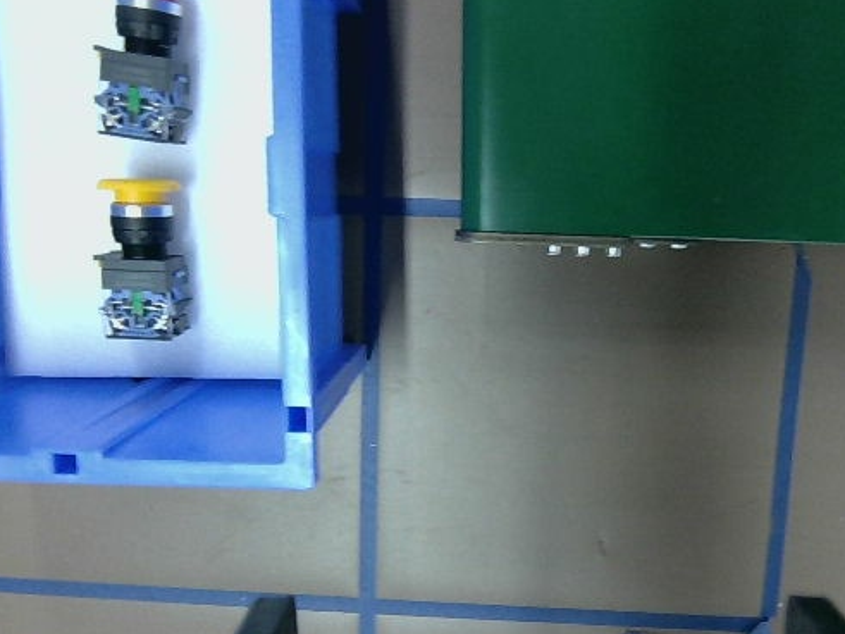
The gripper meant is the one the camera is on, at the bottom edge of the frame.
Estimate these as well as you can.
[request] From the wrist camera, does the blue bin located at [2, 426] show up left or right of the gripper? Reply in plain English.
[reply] Should be left.
